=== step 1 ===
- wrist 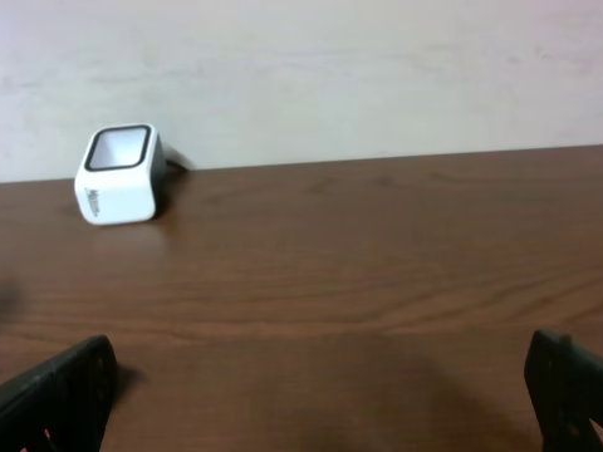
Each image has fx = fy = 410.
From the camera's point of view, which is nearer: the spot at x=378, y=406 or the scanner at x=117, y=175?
The spot at x=378, y=406
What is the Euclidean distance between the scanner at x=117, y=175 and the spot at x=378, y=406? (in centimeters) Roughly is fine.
38 cm
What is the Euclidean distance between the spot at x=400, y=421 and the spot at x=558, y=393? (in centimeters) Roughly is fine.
19 cm
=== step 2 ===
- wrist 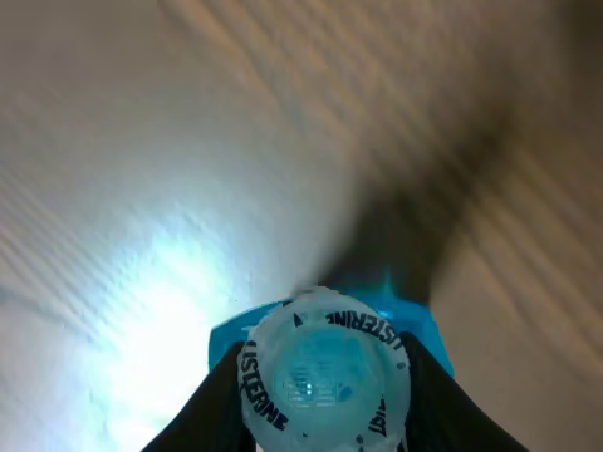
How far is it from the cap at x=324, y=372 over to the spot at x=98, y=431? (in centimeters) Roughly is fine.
26 cm
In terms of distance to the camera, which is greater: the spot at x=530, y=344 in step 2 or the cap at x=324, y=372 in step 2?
The spot at x=530, y=344 in step 2
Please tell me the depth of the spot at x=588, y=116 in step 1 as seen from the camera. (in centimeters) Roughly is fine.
56 cm
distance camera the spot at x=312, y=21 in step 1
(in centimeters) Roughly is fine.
51 cm
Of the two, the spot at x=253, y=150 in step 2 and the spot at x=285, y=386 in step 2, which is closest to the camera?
The spot at x=285, y=386 in step 2
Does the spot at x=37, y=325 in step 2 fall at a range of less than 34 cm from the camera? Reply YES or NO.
YES
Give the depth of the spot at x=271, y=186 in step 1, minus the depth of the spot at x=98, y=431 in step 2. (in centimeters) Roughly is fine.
28 cm
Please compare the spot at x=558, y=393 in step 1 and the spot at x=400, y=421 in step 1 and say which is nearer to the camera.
The spot at x=558, y=393 in step 1
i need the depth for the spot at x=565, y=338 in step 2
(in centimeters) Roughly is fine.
23 cm
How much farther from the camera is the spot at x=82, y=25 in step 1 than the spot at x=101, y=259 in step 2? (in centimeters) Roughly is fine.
27 cm
